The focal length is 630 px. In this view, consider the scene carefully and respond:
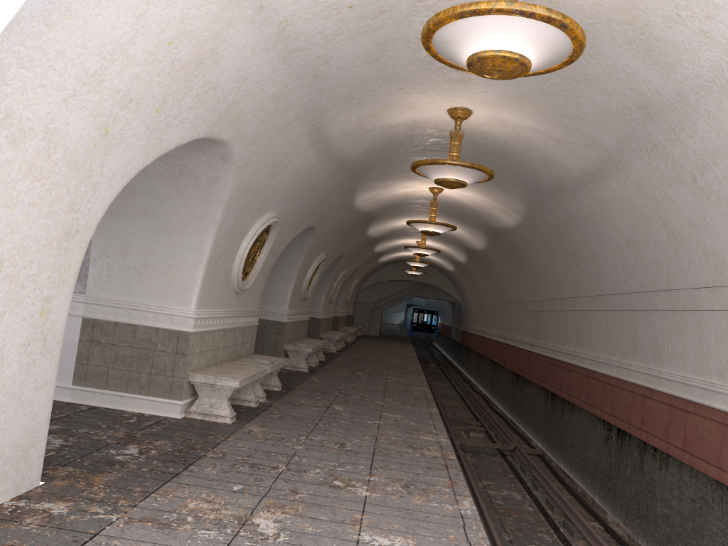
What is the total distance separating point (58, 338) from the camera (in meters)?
4.36

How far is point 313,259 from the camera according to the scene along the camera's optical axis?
13990 mm

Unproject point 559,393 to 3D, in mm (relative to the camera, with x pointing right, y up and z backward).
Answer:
(3798, -2345, -12268)

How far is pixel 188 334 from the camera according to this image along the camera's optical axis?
281 inches

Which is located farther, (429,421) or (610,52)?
(429,421)

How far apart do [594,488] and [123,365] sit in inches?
287

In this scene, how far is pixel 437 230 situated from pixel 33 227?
9.11 metres

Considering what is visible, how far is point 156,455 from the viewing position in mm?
5485

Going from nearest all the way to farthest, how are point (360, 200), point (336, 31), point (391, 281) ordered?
point (336, 31) → point (360, 200) → point (391, 281)

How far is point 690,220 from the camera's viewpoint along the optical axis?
6.33 metres

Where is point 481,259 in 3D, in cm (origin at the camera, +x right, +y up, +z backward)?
(355, 40, -1903)

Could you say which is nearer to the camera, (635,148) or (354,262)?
(635,148)

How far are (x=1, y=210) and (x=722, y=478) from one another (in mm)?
6469

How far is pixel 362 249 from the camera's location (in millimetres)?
19908

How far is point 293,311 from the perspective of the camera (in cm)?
1385

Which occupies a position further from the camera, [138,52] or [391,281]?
[391,281]

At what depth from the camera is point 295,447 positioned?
6440mm

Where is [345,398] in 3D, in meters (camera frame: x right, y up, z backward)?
(-0.29, -2.03, -10.21)

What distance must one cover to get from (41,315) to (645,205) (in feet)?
20.1

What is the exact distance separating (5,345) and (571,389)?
987cm

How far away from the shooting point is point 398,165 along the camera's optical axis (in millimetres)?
10381

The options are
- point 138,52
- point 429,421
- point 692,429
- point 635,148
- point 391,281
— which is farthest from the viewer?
point 391,281

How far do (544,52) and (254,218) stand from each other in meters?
5.10
